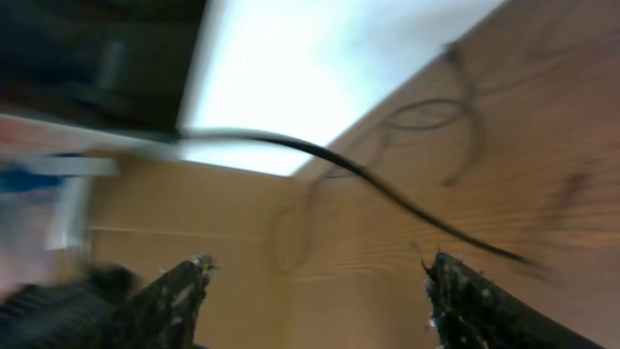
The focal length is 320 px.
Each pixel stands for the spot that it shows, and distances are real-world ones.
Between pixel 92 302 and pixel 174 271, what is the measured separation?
0.068 metres

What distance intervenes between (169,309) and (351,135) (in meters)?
0.721

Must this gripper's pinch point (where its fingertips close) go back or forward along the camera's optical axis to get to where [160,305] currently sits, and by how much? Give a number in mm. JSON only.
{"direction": "back", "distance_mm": 23}

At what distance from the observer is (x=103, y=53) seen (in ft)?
2.221

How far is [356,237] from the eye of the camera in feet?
2.257

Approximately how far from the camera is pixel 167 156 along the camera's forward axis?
96.1 cm

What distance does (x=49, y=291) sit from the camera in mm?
135

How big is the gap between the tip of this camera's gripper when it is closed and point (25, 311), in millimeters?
125

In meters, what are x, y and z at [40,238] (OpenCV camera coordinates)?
(-0.654, 0.162, 0.762)

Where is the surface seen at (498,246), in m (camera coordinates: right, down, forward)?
(0.248, 0.096, 0.404)

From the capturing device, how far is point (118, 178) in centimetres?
88.2

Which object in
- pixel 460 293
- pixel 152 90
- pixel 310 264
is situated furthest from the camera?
pixel 310 264

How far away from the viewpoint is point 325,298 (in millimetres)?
760

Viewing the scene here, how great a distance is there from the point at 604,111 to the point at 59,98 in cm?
116.6

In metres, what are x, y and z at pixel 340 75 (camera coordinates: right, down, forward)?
(0.065, -0.189, 0.607)

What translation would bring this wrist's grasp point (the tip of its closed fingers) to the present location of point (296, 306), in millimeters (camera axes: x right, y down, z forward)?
(-29, 346, 797)

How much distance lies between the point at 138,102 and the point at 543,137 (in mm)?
858

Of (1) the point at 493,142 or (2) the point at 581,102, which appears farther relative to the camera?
(1) the point at 493,142

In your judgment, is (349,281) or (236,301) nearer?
(349,281)

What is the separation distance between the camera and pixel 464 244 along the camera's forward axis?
448mm

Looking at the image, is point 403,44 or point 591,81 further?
point 403,44

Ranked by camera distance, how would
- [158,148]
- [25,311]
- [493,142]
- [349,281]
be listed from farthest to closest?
[158,148]
[349,281]
[493,142]
[25,311]

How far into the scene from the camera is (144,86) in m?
0.744

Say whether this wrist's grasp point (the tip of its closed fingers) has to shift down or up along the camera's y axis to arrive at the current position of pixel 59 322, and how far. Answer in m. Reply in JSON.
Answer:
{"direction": "down", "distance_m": 0.021}

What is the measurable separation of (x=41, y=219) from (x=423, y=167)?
0.905m

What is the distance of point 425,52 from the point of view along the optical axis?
0.549 meters

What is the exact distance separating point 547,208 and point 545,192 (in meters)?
0.019
